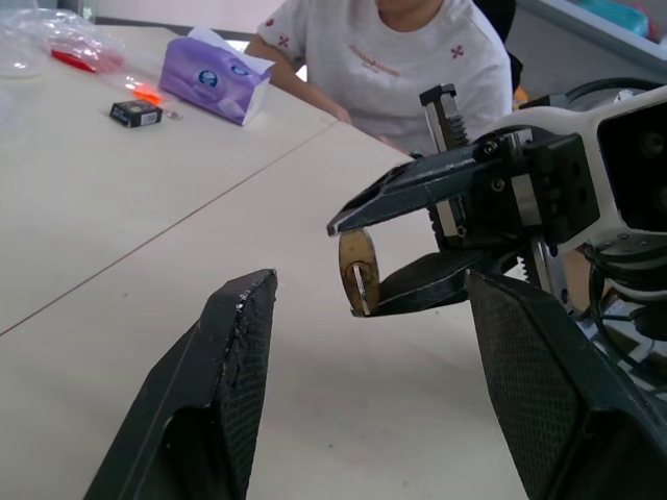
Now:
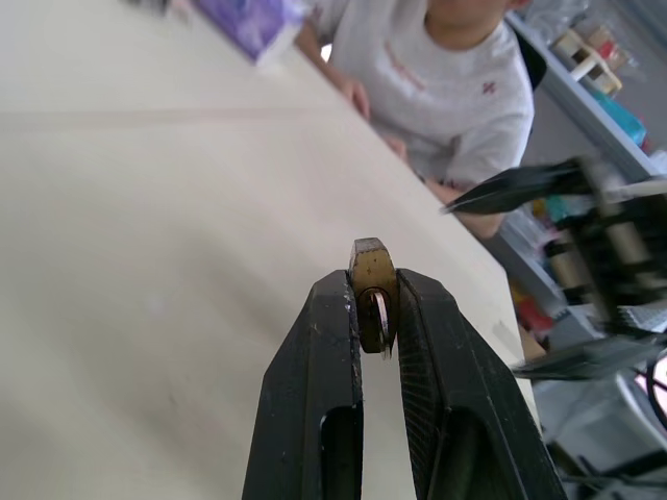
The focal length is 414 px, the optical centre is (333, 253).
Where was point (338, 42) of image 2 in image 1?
[310, 60]
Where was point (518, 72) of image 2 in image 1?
[480, 27]
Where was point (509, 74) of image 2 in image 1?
[472, 32]
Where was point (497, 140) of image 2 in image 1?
[481, 95]
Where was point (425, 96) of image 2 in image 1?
[402, 80]
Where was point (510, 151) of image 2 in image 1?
[497, 101]
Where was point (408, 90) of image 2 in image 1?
[385, 80]
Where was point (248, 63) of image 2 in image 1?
[237, 126]
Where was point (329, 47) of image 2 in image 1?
[304, 67]
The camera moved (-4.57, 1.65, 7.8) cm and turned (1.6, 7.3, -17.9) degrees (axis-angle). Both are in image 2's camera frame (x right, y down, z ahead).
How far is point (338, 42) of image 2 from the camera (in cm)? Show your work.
Match in image 1: (310, 60)
Lens distortion: small
Corrected for the turn = (310, 60) rotated by (-1.6, -7.3, 17.9) degrees = (317, 67)
Shift in y = 67 - 42 = 25 px
Pixels from centre = 67 - 253 = -186 px
Depth = (focal length * move down - pixels from centre * move ahead) / shift = (414 * 1.65 - (-186) * 7.8) / 25 = (683.1 - (-1450.8)) / 25 = 2133.9 / 25 = 85.4 cm
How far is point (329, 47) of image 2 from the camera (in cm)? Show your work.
Match in image 1: (304, 67)
Lens distortion: small
Corrected for the turn = (304, 67) rotated by (-1.6, -7.3, 17.9) degrees = (309, 71)
Shift in y = 71 - 47 = 24 px
Pixels from centre = 71 - 253 = -182 px
Depth = (focal length * move down - pixels from centre * move ahead) / shift = (414 * 1.65 - (-182) * 7.8) / 24 = (683.1 - (-1419.6)) / 24 = 2102.7 / 24 = 87.6 cm
